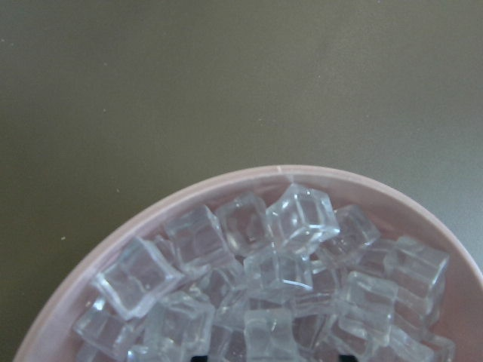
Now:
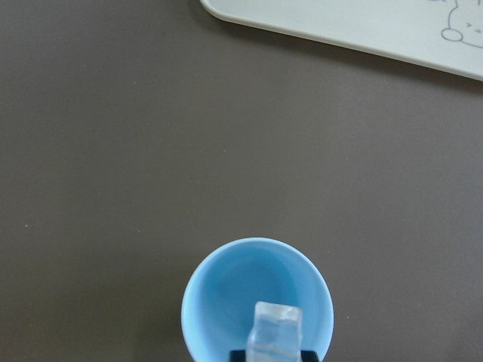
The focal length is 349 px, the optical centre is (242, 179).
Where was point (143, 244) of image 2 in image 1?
out of view
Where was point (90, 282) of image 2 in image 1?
out of view
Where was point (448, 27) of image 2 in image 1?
out of view
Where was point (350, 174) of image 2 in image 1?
out of view
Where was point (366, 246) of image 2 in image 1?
out of view
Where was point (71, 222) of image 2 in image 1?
out of view
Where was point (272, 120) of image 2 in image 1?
out of view
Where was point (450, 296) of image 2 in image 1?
[149, 72]
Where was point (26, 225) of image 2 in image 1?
out of view
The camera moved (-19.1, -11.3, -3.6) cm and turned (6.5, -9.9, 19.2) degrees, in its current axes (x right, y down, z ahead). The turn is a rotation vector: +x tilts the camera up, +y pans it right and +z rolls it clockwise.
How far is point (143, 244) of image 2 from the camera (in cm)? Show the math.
Match in image 1: out of view, so can't triangulate
Estimated depth ≈ 26.2 cm
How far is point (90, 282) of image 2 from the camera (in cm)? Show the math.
Match in image 1: out of view, so can't triangulate
Estimated depth ≈ 25.5 cm
